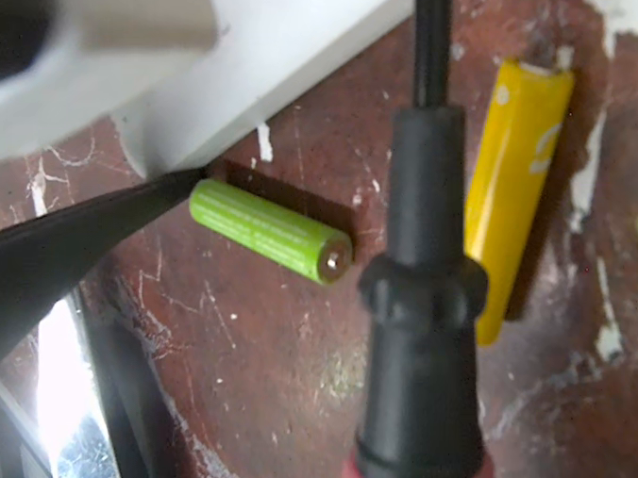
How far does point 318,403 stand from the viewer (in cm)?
15.3

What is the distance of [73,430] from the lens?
23.3cm

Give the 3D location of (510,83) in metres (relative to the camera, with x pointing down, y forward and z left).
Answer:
(-0.020, 0.083, -0.026)

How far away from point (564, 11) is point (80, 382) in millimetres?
187

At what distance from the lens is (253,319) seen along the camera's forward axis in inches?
6.47

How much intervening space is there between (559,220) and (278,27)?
5.4 centimetres

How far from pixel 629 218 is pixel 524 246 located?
0.060 feet

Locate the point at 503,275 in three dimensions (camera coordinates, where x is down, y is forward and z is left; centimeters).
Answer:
(0.5, 9.6, -2.9)

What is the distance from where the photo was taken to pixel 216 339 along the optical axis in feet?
0.590

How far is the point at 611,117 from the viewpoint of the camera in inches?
3.25

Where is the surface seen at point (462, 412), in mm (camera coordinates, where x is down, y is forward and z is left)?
(19, 75, -17)

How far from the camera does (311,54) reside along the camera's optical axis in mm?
105

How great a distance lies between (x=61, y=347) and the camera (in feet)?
0.710

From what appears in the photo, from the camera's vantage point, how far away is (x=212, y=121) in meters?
0.131

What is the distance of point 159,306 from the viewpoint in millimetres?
200
